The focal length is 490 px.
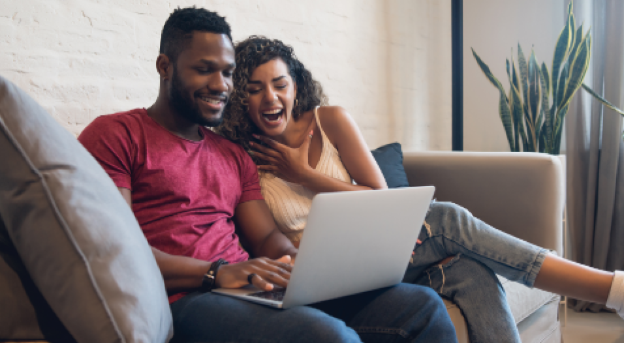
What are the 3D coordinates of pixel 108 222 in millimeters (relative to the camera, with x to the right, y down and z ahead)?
(-296, 75, 710)

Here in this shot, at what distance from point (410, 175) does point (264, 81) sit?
2.78 feet

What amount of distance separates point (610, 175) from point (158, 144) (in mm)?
2232

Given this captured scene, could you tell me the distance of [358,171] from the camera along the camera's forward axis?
164cm

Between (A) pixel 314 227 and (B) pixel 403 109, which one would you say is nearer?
(A) pixel 314 227

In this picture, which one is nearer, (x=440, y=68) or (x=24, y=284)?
(x=24, y=284)

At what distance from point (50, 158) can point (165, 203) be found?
478mm

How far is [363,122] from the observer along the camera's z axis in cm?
251

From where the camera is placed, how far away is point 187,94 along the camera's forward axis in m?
1.26

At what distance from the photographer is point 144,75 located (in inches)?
62.0

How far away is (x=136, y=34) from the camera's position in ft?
5.06

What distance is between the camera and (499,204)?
6.13 ft

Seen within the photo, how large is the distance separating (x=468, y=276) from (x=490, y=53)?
79.4 inches

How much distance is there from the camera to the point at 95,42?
1.44 meters

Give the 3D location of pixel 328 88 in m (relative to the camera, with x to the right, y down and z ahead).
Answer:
(0.08, -0.39, 2.30)

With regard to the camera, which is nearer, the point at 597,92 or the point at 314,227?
the point at 314,227

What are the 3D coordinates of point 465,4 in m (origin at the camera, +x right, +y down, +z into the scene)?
(0.96, -1.05, 3.04)

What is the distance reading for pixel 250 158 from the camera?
4.72ft

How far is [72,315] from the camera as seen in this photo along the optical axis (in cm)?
67

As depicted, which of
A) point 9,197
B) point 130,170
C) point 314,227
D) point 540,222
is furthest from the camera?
point 540,222

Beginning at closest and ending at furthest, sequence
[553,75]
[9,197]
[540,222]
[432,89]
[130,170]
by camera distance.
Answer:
[9,197] → [130,170] → [540,222] → [553,75] → [432,89]

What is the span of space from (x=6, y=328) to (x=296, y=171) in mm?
920

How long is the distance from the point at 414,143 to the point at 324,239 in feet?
6.92
